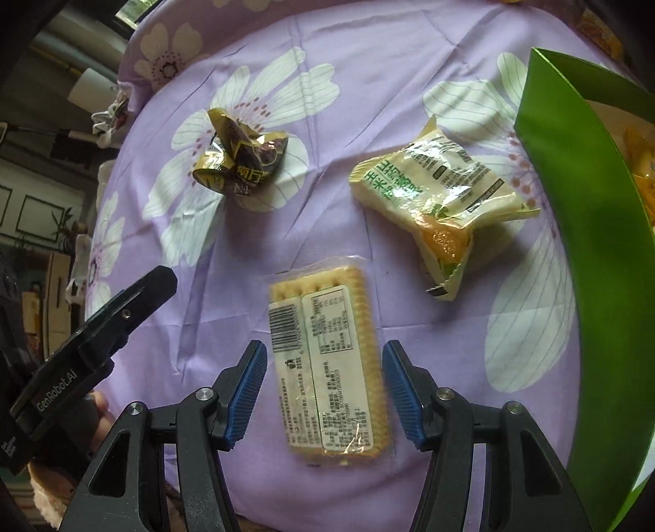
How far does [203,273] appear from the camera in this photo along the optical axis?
0.186 metres

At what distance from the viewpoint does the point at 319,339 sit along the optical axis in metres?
0.108

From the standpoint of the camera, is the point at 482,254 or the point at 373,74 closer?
the point at 482,254

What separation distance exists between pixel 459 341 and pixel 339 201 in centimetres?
10.9

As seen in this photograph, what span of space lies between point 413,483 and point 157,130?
19.94 inches

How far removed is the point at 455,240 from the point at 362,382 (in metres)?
0.073

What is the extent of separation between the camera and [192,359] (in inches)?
6.90

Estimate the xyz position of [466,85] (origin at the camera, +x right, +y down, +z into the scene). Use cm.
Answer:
(11.0, -15.2, 12.9)

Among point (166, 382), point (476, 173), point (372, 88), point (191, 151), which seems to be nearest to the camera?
point (476, 173)

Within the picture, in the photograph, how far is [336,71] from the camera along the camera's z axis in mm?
177

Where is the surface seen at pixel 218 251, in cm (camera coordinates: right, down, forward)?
(-8.4, -2.2, 18.4)

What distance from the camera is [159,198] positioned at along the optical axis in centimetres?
23.3

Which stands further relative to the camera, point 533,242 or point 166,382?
point 166,382

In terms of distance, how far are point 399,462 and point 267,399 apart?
0.090m

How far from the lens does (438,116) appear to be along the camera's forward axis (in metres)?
0.137

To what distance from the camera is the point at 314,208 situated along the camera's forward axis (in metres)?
0.160

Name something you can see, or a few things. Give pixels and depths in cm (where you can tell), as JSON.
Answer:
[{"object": "green box", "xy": [573, 228]}, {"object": "crumpled gold wrapper", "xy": [242, 163], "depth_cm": 14.6}, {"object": "cracker pack", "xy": [327, 368], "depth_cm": 10.3}, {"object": "pale yellow snack bag", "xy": [442, 204], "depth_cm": 10.4}]

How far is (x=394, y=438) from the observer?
0.379ft
